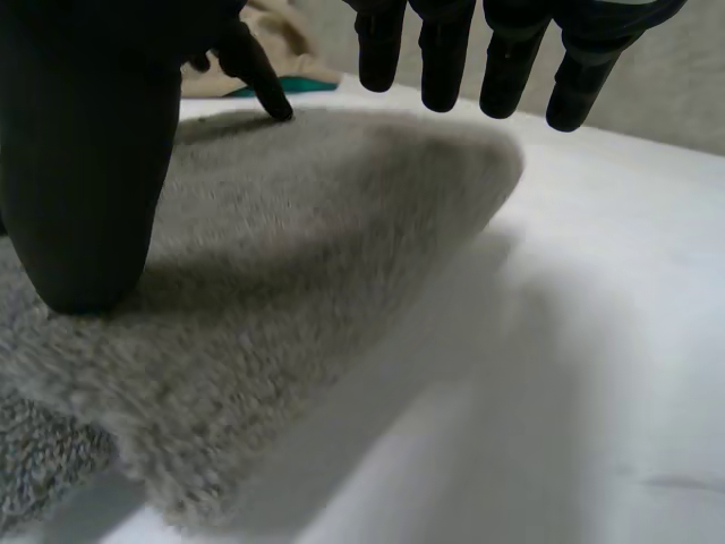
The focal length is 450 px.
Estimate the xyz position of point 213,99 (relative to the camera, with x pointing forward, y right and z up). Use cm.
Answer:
(50.6, -16.5, 19.3)

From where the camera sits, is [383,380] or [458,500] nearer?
[458,500]

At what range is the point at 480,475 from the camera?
0.126 metres

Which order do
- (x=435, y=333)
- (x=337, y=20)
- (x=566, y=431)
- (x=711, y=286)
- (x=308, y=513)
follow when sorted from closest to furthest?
(x=308, y=513) → (x=566, y=431) → (x=435, y=333) → (x=711, y=286) → (x=337, y=20)

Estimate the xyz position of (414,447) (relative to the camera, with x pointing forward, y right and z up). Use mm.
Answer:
(132, 16, -53)

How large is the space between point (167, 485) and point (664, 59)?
2.070ft

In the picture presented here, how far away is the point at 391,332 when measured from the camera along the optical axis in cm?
17.7

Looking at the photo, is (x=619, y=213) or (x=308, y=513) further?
(x=619, y=213)

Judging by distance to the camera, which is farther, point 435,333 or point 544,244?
point 544,244

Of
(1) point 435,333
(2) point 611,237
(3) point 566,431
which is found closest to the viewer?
(3) point 566,431

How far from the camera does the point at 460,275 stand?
0.217 meters

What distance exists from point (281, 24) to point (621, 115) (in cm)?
44.0

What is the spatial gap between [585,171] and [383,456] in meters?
0.344

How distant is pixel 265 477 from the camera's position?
12.1cm

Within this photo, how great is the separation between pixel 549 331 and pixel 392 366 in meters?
0.072

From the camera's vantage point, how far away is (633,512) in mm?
119

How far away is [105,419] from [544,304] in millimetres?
174

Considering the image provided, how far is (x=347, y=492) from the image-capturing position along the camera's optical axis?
0.389 ft

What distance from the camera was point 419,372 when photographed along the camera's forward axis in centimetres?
15.9

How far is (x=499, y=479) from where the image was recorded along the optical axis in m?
0.125

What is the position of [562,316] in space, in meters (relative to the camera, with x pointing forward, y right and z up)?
(0.194, 0.089, -0.021)

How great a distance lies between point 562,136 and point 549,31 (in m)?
0.170

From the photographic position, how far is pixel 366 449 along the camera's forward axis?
0.130 m
